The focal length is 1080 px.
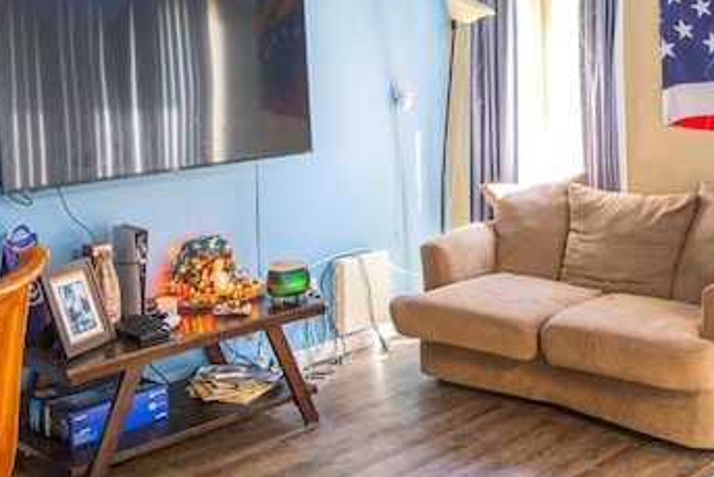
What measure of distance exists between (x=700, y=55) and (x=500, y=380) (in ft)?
5.33

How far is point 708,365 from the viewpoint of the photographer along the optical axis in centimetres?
358

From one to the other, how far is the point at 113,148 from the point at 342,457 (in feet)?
4.54

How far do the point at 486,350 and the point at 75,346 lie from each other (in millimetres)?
1530

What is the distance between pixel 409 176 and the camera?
5.36m

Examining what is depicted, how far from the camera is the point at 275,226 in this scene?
15.7 feet

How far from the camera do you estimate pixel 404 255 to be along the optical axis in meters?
5.42

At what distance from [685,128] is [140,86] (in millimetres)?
2293

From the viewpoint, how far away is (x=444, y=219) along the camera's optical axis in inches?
219

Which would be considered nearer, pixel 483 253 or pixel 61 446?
pixel 61 446

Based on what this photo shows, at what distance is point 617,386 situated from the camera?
3.91 meters

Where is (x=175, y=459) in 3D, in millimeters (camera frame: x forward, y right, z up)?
(3966, -640, -784)

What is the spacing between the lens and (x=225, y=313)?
408cm

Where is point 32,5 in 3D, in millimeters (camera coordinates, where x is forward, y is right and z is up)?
(3698, -1090, 788)

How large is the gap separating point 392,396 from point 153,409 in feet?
3.33

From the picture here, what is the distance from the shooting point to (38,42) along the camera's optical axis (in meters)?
3.73

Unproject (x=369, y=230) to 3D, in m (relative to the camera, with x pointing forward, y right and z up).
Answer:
(5.20, 0.06, 0.04)

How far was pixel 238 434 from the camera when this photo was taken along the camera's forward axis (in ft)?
13.7

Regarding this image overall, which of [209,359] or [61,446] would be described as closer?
[61,446]

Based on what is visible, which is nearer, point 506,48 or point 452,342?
point 452,342

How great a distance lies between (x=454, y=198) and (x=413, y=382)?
4.16 feet
